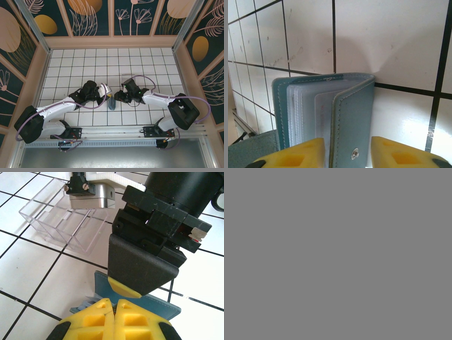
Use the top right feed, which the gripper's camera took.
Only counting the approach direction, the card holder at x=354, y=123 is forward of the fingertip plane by 2 centimeters.
